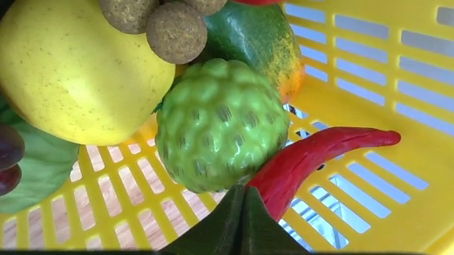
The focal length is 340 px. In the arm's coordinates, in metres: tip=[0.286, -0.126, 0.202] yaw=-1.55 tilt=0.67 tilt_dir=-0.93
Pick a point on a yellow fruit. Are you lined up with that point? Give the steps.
Yellow fruit: at (85, 82)
Where the gripper would land, going straight down: (213, 164)
Gap right in the image ≈ -0.048 m
Gap up in the image ≈ 0.047 m
Image right, in the arm's axes = (cos(yaw), sin(yaw)) = (cos(-1.55), sin(-1.55)) = (0.021, -1.000)
Image up, in the arm's axes = (-sin(yaw), cos(yaw)) = (1.000, 0.021)
Move = gap right * image right + gap up * image up = -0.048 * (0.021, -1.000) + 0.047 * (1.000, 0.021) = (0.046, 0.049) m
Goal = tip + move = (0.286, -0.126) + (0.046, 0.049) = (0.332, -0.077) m
Distance to move = sqrt(0.046^2 + 0.049^2) = 0.067 m
Lined up (within 0.02 m)? 0.067 >= 0.02, so no
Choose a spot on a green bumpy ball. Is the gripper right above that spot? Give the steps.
Green bumpy ball: at (221, 115)
Where the gripper would land, going straight down: (213, 164)
Gap right in the image ≈ 0.008 m
Gap up in the image ≈ 0.023 m
Image right, in the arm's axes = (cos(yaw), sin(yaw)) = (cos(-1.55), sin(-1.55)) = (0.021, -1.000)
Image up, in the arm's axes = (-sin(yaw), cos(yaw)) = (1.000, 0.021)
Move = gap right * image right + gap up * image up = 0.008 * (0.021, -1.000) + 0.023 * (1.000, 0.021) = (0.023, -0.008) m
Goal = tip + move = (0.286, -0.126) + (0.023, -0.008) = (0.309, -0.134) m
Distance to move = sqrt(0.023^2 + (-0.008)^2) = 0.024 m
Lined up (within 0.02 m)? 0.024 >= 0.02, so no
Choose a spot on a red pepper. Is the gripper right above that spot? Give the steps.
Red pepper: at (277, 182)
Where the gripper would land, going straight down: (213, 164)
Gap right in the image ≈ 0.025 m
Gap up in the image ≈ -0.009 m
Image right, in the arm's axes = (cos(yaw), sin(yaw)) = (cos(-1.55), sin(-1.55)) = (0.021, -1.000)
Image up, in the arm's axes = (-sin(yaw), cos(yaw)) = (1.000, 0.021)
Move = gap right * image right + gap up * image up = 0.025 * (0.021, -1.000) + (-0.009) * (1.000, 0.021) = (-0.008, -0.025) m
Goal = tip + move = (0.286, -0.126) + (-0.008, -0.025) = (0.278, -0.151) m
Distance to move = sqrt((-0.008)^2 + (-0.025)^2) = 0.026 m
Lined up (within 0.02 m)? 0.026 >= 0.02, so no
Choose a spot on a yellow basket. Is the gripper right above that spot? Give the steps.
Yellow basket: at (419, 35)
Where the gripper would land, going straight down: (213, 164)
Gap right in the image ≈ 0.114 m
Gap up in the image ≈ 0.056 m
Image right, in the arm's axes = (cos(yaw), sin(yaw)) = (cos(-1.55), sin(-1.55)) = (0.021, -1.000)
Image up, in the arm's axes = (-sin(yaw), cos(yaw)) = (1.000, 0.021)
Move = gap right * image right + gap up * image up = 0.114 * (0.021, -1.000) + 0.056 * (1.000, 0.021) = (0.058, -0.113) m
Goal = tip + move = (0.286, -0.126) + (0.058, -0.113) = (0.344, -0.239) m
Distance to move = sqrt(0.058^2 + (-0.113)^2) = 0.127 m
Lined up (within 0.02 m)? 0.127 >= 0.02, so no
